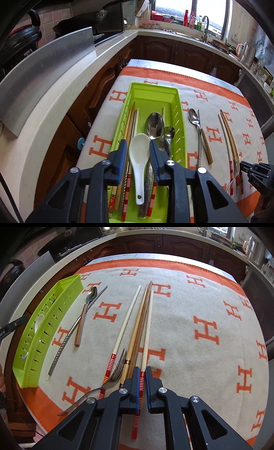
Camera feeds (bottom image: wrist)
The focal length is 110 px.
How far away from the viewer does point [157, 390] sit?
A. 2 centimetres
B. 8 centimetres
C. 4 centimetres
B.

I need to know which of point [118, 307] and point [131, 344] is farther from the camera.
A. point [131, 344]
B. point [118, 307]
B.

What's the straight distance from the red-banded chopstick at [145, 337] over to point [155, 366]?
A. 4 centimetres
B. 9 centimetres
A.

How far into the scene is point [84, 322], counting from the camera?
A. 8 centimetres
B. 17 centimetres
B.

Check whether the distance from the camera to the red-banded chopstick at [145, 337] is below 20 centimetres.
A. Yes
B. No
A.

